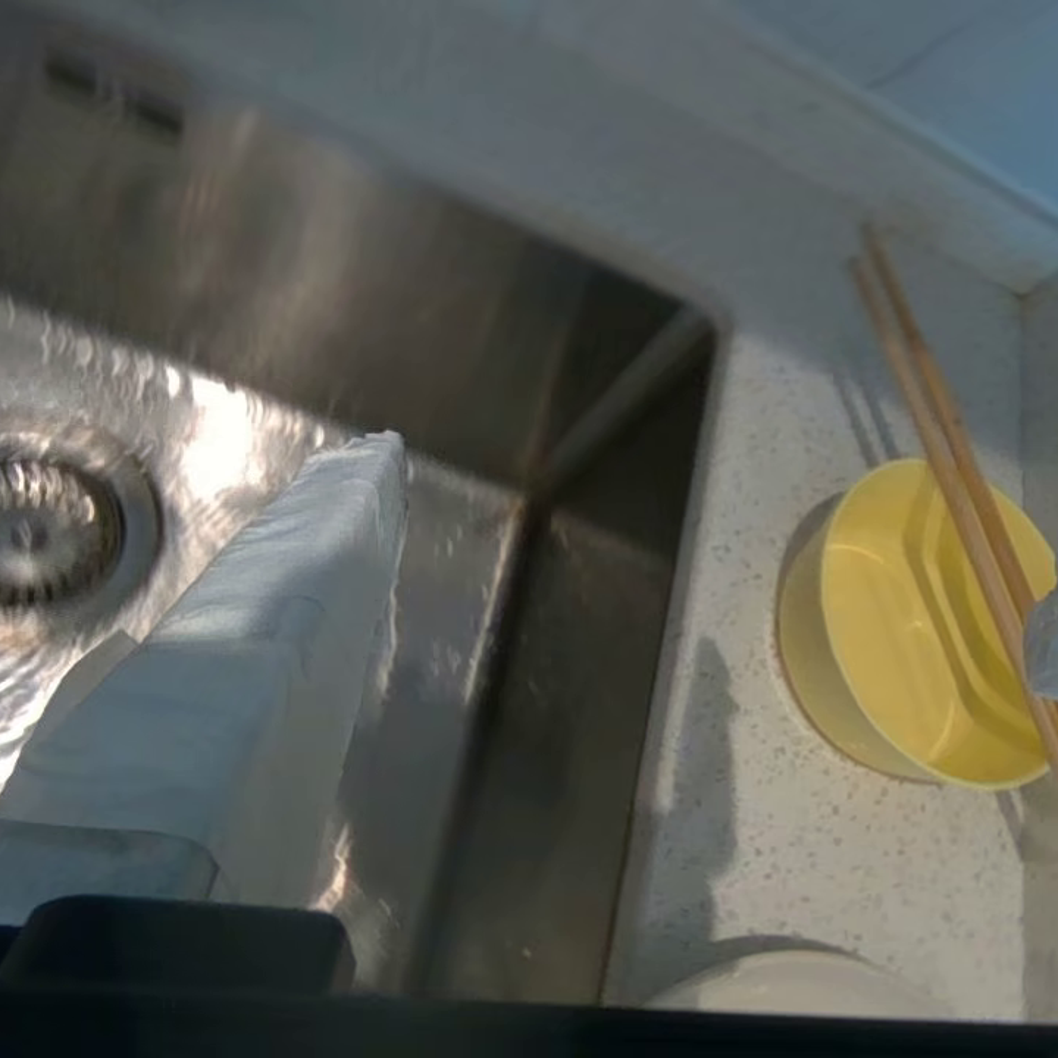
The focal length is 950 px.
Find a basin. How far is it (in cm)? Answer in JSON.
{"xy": [60, 262], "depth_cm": 42.0}
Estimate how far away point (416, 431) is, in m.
0.495
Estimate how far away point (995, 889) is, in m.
0.347
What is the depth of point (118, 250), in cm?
40.6
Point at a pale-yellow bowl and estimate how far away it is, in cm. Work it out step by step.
Pixel: (897, 663)
Edges: (834, 511), (945, 781)
Size in pixels = √((945 − 834)² + (781 − 511)²) = 292 px
Physical size ≈ 10.3 cm
Distance = focal length × physical size / size in pixels = 950 × 10.3 / 292 = 33.5 cm
